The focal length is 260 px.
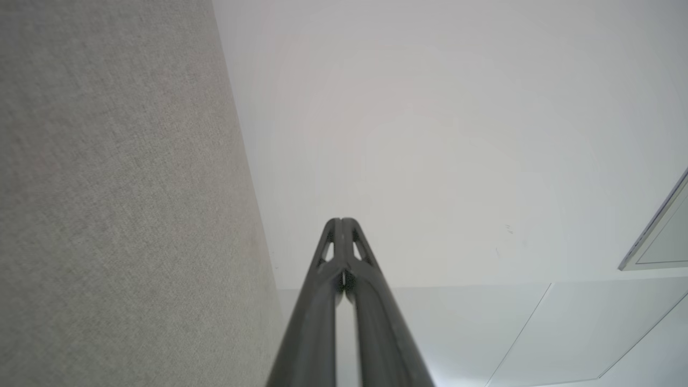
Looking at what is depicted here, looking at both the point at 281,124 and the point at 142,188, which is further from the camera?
the point at 281,124

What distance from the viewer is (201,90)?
0.911 feet

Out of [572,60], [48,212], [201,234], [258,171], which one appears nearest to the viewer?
[48,212]

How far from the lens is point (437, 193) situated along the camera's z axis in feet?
2.00

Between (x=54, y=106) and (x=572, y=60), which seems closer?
(x=54, y=106)

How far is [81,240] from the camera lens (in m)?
0.14

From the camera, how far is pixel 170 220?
0.22 m

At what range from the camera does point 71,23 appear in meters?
0.14

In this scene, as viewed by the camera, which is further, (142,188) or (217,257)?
(217,257)

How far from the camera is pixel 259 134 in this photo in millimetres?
572

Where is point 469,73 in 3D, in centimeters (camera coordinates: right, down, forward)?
(22.9, -19.6, 46.9)

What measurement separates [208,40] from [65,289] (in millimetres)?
280

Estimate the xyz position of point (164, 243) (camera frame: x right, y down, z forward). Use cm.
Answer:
(-13.9, 4.7, 21.0)

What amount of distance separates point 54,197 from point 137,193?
55mm

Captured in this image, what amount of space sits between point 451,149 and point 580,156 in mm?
258

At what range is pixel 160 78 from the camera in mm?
213

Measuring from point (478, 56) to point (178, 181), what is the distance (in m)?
0.49

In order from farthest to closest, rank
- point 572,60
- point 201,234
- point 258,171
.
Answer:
1. point 258,171
2. point 572,60
3. point 201,234

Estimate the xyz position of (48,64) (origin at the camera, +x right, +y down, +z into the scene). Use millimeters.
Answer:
(-147, -60, 127)

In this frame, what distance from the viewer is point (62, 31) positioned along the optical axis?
5.29 inches

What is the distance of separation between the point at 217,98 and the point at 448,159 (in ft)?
1.48

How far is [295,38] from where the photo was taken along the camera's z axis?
1.572 feet

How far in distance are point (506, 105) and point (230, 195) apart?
49.8cm
